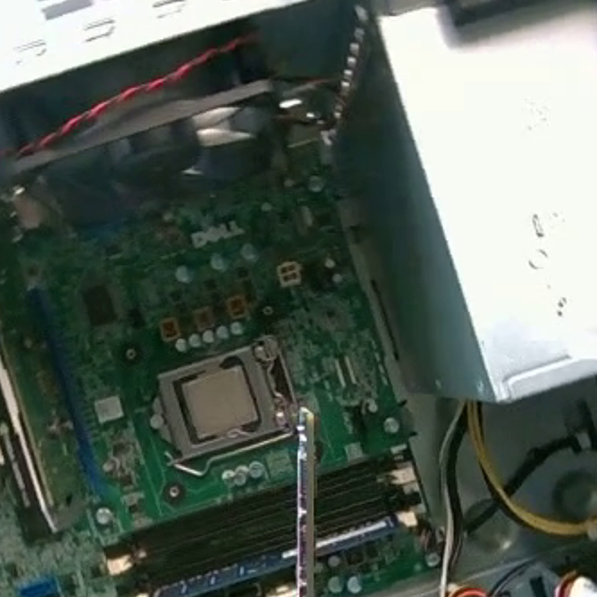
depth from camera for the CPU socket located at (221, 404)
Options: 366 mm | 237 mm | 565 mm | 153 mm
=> 366 mm
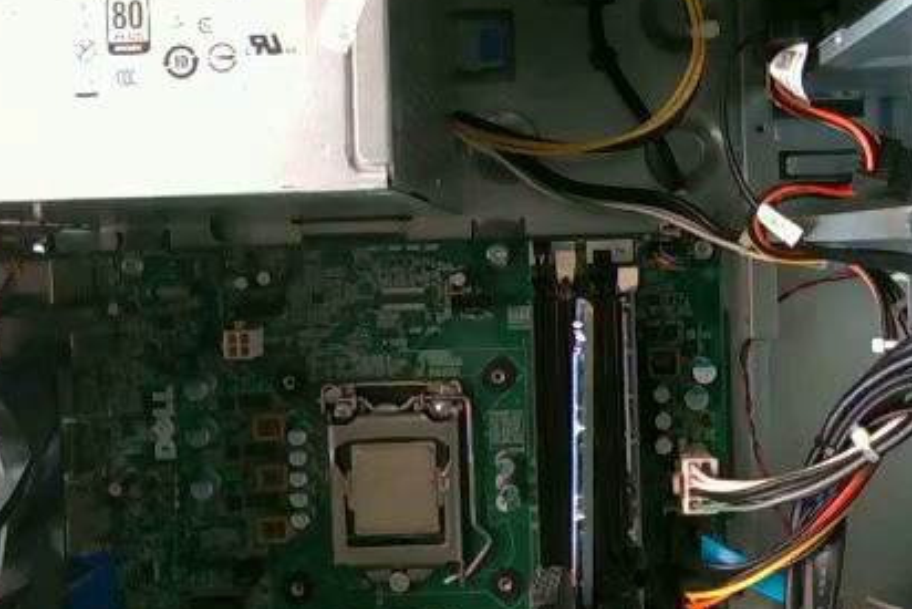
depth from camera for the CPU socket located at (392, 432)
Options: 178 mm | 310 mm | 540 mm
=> 310 mm
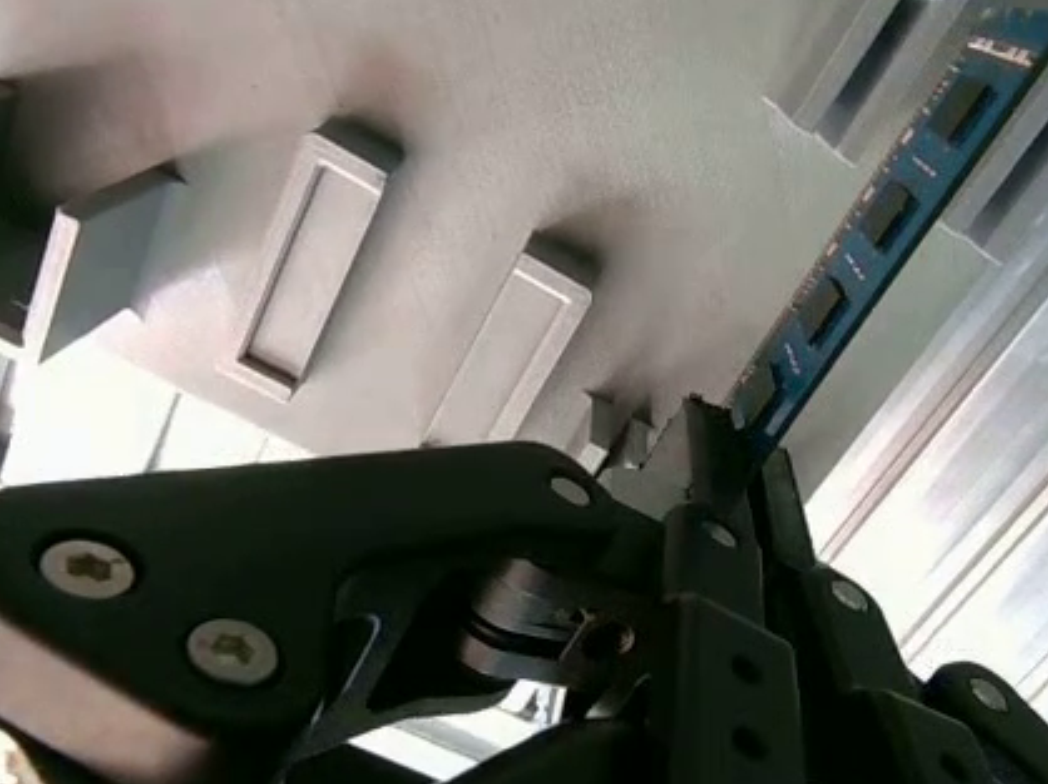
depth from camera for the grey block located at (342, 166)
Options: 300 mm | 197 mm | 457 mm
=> 197 mm
